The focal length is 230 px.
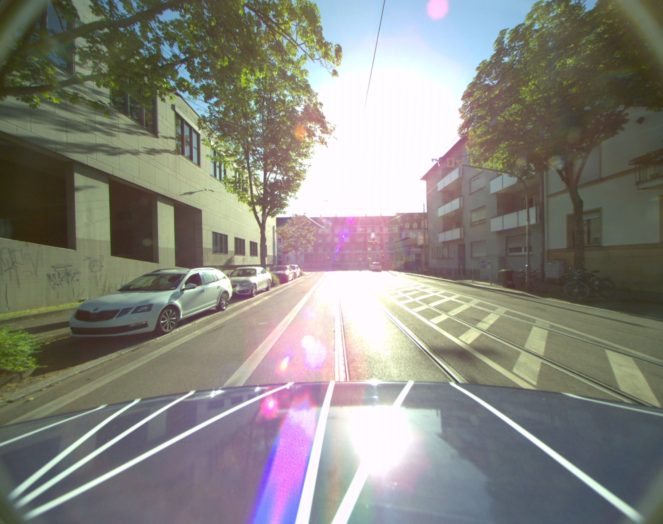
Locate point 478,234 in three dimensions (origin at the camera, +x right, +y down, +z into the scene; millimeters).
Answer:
(12311, -2518, 19696)

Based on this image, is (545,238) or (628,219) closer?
(628,219)

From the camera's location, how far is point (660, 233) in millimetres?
8641

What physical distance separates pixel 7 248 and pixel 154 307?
18.9ft

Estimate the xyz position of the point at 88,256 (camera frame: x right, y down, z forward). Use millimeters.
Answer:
(-9278, -305, 8828)

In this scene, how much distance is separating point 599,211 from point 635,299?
4237 mm

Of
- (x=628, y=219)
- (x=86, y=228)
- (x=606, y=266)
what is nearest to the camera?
(x=86, y=228)

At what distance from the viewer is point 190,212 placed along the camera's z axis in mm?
16398

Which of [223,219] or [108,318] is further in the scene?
[223,219]

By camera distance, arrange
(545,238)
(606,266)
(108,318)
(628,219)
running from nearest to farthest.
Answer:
(108,318), (628,219), (606,266), (545,238)

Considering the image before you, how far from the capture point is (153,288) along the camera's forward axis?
6.92 meters

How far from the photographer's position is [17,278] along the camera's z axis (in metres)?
6.86

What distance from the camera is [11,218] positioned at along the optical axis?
11543 mm

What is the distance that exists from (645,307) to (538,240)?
6953 millimetres

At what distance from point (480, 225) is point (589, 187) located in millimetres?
8330

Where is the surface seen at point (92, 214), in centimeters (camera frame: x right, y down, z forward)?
(-931, -196, 903)

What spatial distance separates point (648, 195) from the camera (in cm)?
893

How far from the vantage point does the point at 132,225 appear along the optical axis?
648 inches

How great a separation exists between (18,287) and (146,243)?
34.8 ft

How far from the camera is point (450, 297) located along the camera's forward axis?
34.5ft

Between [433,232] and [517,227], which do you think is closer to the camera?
[517,227]

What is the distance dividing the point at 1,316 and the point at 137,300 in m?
4.97

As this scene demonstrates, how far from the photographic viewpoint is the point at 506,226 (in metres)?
15.9
